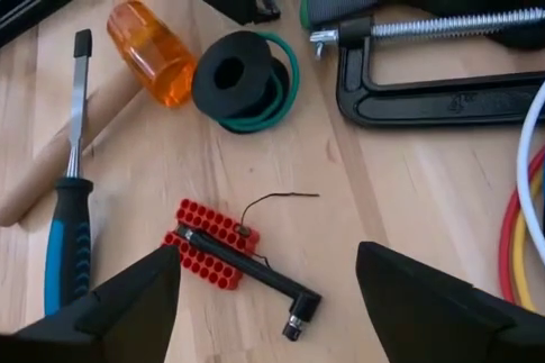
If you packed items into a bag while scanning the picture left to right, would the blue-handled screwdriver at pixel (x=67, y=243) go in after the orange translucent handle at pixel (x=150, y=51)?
No
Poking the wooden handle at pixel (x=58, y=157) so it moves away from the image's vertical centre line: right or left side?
Right
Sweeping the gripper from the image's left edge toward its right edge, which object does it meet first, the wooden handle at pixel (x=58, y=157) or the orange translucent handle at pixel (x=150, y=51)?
The wooden handle
